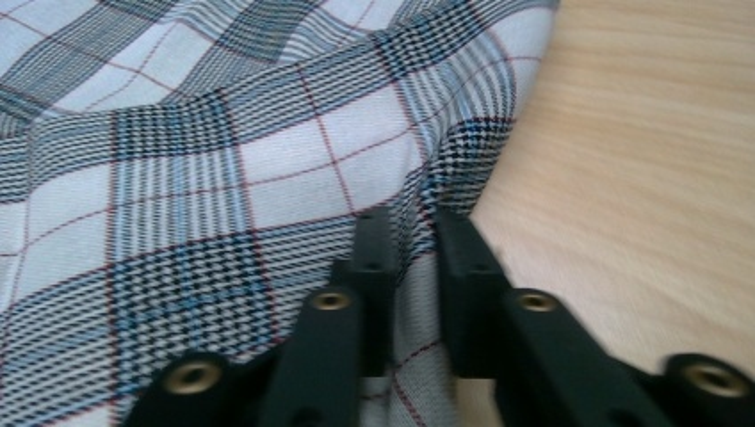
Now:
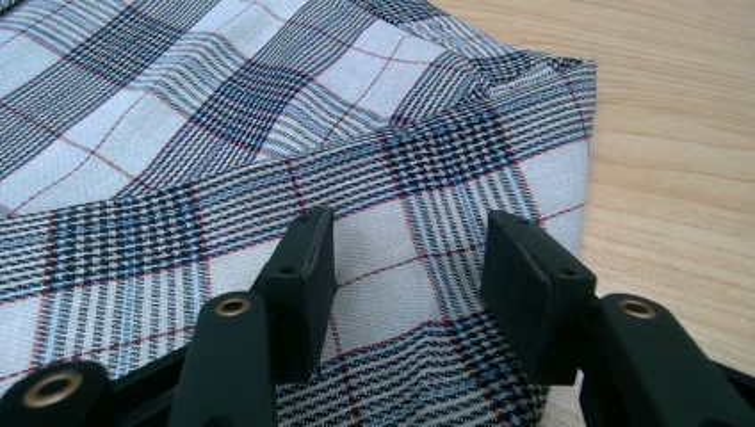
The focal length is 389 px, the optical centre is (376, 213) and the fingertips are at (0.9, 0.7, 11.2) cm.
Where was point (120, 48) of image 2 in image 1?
out of view
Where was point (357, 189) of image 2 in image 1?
[356, 82]
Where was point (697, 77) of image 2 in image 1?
out of view
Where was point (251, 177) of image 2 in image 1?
[268, 79]
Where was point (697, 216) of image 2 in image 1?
[655, 88]
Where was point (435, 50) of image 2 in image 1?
out of view
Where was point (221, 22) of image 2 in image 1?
out of view
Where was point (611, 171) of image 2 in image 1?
[583, 57]
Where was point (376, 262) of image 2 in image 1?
[378, 136]
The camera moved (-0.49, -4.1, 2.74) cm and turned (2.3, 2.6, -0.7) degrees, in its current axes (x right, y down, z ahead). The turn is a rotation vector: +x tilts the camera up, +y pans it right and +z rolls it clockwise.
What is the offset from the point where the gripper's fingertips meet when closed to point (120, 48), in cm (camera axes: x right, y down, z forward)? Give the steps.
Same point in image 1: out of view, so can't triangulate
Estimated depth ≈ 17.2 cm
Right of the camera ≈ -11.5 cm
Down from the camera ≈ -7.4 cm
From the fingertips = (right, down, depth) - fingertips = (-11.5, -7.4, 17.2) - (0.9, 0.7, 11.2) = (-12.4, -8.1, 6.0) cm
Is that point where the fingertips would close? no
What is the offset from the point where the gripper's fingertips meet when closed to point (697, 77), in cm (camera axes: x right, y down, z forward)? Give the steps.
Same point in image 1: out of view, so can't triangulate
Estimated depth ≈ 16.4 cm
Right of the camera ≈ 13.7 cm
Down from the camera ≈ -5.8 cm
From the fingertips = (right, down, depth) - fingertips = (13.7, -5.8, 16.4) - (0.9, 0.7, 11.2) = (12.8, -6.5, 5.2) cm
Is that point where the fingertips would close? no
